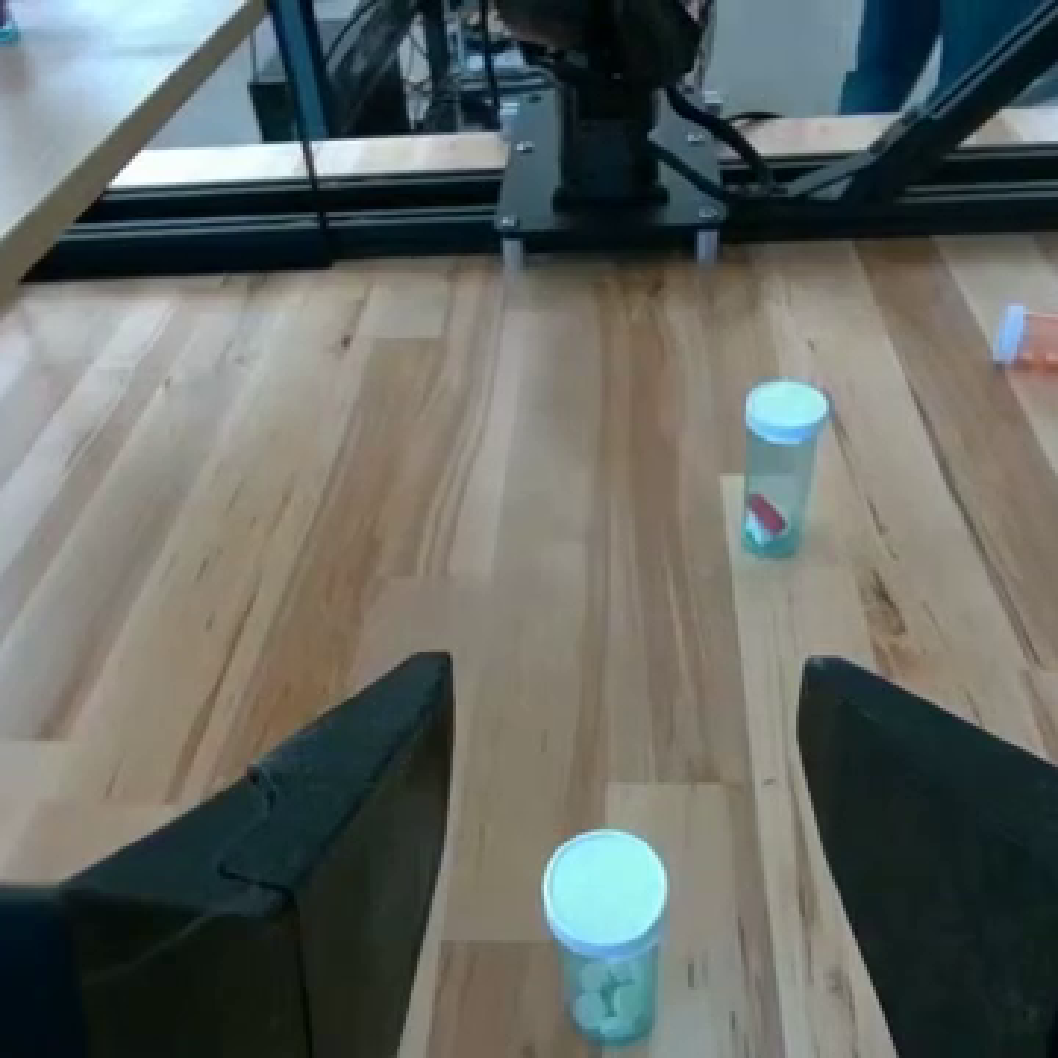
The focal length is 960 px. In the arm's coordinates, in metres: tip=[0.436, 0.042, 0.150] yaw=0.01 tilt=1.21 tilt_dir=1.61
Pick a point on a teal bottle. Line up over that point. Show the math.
Teal bottle: pixel (609, 927)
Spot straight below the gripper: below the image
Offset right in the image ≈ -0.009 m
Offset up in the image ≈ 0.024 m
Image right, in the arm's axes = (cos(yaw), sin(yaw)) = (cos(0.01), sin(0.01)) = (1.000, 0.010)
Image up, in the arm's axes = (-sin(yaw), cos(yaw)) = (-0.010, 1.000)
Move = offset right × image right + offset up × image up = -0.009 × (1.000, 0.010) + 0.024 × (-0.010, 1.000) = (-0.009, 0.024) m
Target = tip + move = (0.436, 0.042) + (-0.009, 0.024) = (0.427, 0.066) m
Length of the move = √((-0.009)² + 0.024²) = 0.026 m
Already lined up (within 0.02 m)? 0.026 ≥ 0.02, so no
